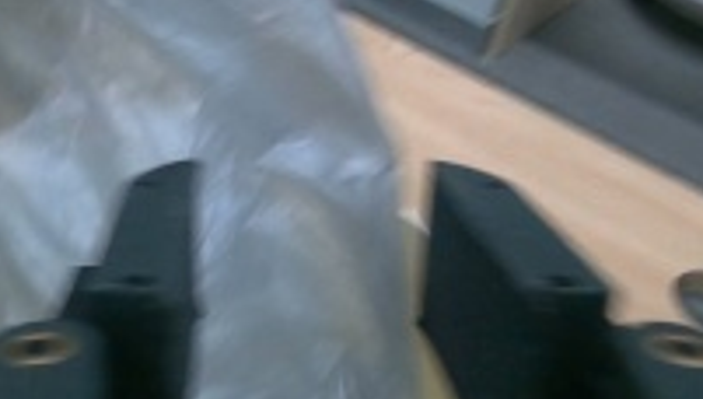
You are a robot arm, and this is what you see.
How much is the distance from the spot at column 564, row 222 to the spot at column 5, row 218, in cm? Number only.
36.1

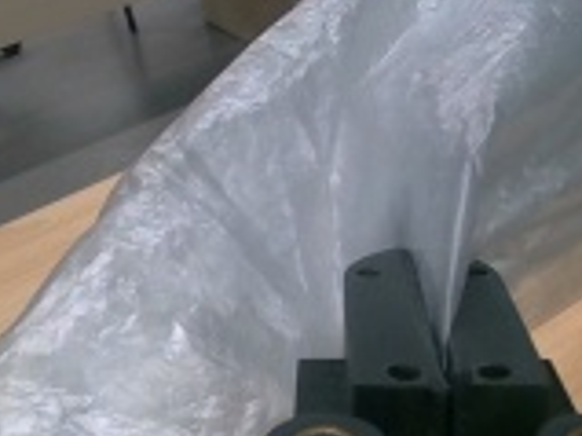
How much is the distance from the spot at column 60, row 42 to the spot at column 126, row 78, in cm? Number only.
34.6

